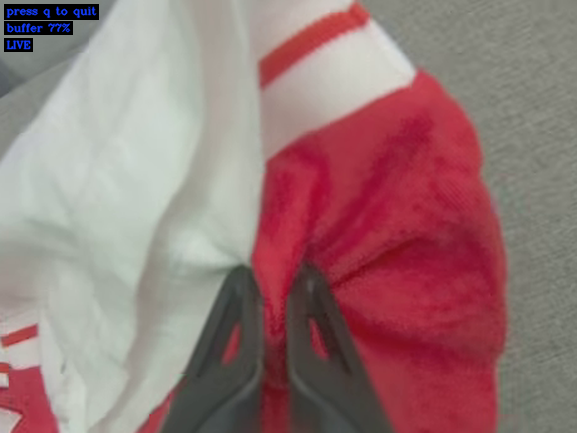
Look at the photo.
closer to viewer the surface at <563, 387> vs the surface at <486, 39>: surface at <563, 387>
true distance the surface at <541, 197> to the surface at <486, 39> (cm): 7.3
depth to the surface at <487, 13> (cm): 26.5
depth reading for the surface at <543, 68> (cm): 24.9
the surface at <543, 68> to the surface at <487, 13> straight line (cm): 3.6
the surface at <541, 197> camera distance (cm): 23.1
